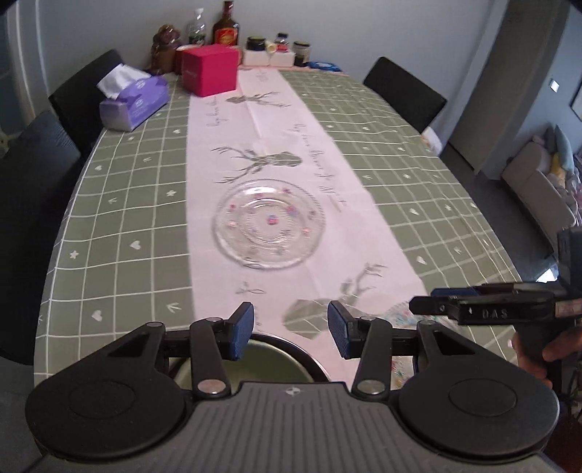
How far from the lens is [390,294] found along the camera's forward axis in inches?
13.23

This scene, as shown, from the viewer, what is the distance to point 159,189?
0.387m

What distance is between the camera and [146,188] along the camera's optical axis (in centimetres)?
38.2

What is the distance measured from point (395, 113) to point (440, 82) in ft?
2.565

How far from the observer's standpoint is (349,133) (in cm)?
58.7

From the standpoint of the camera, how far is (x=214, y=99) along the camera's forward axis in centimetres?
60.7

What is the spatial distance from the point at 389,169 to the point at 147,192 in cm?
45.7

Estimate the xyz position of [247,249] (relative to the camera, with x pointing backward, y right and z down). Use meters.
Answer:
(-0.345, -0.058, 0.008)

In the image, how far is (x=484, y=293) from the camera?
0.232m

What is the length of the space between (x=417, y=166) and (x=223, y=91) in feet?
1.742

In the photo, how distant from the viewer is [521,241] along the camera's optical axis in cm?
167.0

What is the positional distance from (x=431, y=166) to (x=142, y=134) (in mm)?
652

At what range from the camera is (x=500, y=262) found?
1.359 ft

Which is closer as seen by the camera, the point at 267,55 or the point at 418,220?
the point at 418,220

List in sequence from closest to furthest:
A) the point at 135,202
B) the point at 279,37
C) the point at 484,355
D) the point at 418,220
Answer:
the point at 484,355 < the point at 135,202 < the point at 418,220 < the point at 279,37

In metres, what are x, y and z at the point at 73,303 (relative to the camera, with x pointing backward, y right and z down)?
(-0.249, -0.270, 0.075)

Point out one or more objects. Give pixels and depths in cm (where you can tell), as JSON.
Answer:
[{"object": "purple tissue box", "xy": [135, 104], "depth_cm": 44.9}, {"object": "green bowl", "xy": [269, 360], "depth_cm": 18.4}, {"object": "clear glass plate", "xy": [269, 227]}, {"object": "pink box", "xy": [211, 69], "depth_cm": 56.2}]

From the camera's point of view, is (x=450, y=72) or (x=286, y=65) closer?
(x=286, y=65)
